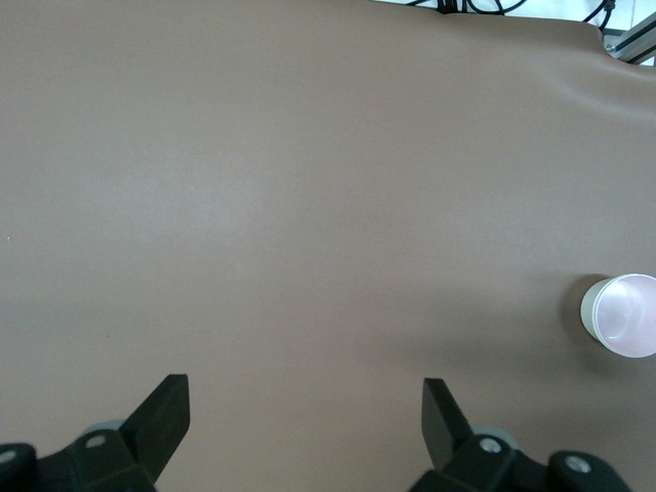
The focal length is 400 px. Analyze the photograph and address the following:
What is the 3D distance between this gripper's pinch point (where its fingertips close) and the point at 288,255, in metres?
0.44

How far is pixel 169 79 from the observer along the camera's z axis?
59.3 cm

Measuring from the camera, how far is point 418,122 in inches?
23.66

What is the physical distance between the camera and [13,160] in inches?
23.25

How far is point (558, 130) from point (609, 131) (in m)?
0.08

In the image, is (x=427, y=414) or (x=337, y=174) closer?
(x=427, y=414)

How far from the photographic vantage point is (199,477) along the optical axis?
0.60m

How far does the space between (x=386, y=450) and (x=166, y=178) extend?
1.742ft

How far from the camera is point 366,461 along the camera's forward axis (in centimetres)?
60.4

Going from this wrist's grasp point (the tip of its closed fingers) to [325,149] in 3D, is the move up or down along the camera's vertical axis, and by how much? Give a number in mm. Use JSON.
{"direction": "up", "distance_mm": 215}

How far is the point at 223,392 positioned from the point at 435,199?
0.43 m

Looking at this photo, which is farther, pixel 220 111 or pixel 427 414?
pixel 220 111

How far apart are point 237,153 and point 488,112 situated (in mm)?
386

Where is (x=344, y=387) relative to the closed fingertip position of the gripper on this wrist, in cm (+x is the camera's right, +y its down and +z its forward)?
(3.1, 14.7, 43.9)

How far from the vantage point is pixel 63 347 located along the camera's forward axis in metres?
0.60

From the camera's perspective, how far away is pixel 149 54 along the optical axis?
59.2cm

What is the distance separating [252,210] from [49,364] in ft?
1.27

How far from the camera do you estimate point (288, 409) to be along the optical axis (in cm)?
60.2

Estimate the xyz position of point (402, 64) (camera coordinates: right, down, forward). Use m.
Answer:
(0.108, -0.283, 0.599)

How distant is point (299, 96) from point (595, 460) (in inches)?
23.09

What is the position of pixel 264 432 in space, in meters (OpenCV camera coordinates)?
(-0.101, 0.276, 0.602)

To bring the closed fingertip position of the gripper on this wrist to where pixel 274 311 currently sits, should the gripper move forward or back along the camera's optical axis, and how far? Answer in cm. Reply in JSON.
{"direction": "forward", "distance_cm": 43.6}

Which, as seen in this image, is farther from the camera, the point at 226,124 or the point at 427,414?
the point at 226,124

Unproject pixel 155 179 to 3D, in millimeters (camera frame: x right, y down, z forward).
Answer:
(-265, -106, 595)

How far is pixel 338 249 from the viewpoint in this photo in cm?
60.1
